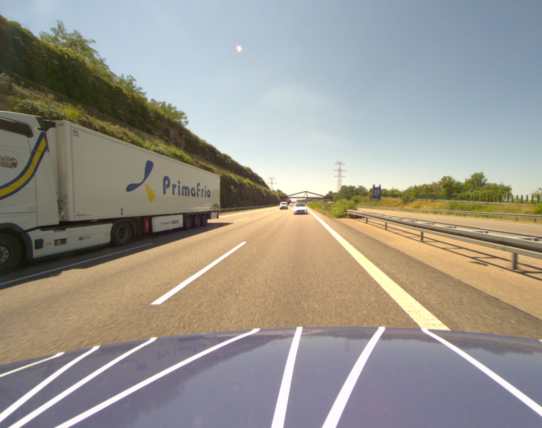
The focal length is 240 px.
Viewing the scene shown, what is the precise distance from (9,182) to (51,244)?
5.89 feet

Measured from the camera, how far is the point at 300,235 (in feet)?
40.0

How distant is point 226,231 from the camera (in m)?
14.8

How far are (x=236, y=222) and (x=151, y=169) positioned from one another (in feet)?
34.3

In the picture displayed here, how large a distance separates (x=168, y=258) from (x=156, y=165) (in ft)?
19.4

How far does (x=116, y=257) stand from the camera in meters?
8.67

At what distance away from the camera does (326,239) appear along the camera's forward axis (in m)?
10.4

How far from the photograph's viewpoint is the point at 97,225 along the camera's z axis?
9972 millimetres

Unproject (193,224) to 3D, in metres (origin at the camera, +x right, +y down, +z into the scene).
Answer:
(-4.76, 0.65, 16.30)

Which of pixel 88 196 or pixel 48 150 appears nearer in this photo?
pixel 48 150

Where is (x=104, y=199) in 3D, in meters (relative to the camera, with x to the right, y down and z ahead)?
(-5.63, -0.52, 9.17)

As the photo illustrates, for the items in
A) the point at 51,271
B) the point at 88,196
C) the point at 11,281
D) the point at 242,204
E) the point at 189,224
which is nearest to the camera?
the point at 11,281

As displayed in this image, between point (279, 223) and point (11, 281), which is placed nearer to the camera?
point (11, 281)

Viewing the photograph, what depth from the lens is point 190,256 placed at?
8321 millimetres

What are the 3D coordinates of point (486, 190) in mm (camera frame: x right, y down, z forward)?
(44725, -4876, 44764)

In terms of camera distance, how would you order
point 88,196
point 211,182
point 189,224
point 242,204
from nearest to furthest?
point 88,196 → point 189,224 → point 211,182 → point 242,204

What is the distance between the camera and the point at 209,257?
7.97 metres

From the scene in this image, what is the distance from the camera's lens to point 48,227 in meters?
7.43

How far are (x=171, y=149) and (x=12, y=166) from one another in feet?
97.8

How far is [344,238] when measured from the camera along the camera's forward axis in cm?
1045

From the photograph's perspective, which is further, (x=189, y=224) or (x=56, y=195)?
(x=189, y=224)

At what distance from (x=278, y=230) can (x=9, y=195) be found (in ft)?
34.2

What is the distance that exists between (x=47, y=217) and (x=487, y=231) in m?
19.8
